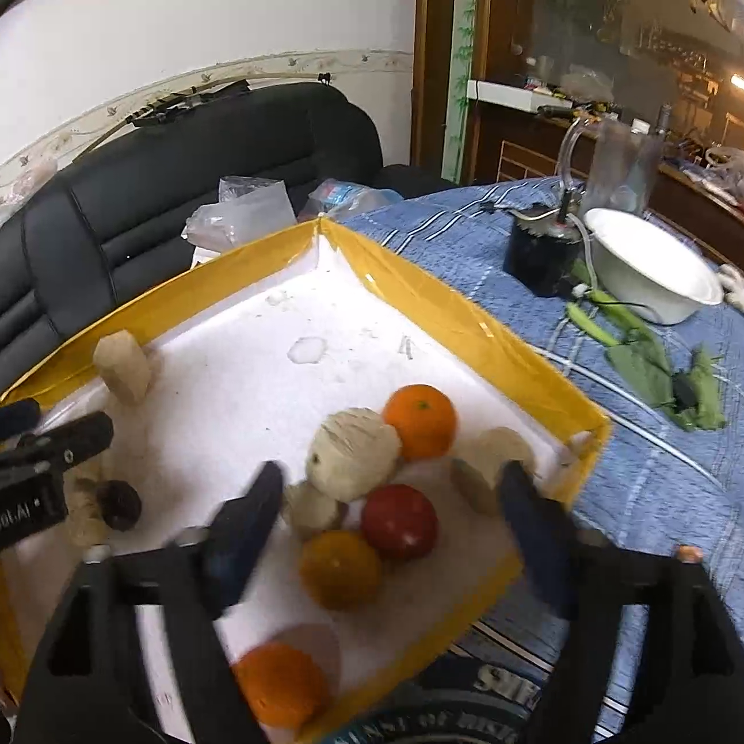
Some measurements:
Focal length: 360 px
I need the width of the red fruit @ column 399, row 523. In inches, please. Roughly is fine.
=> Looks like 1 inch.
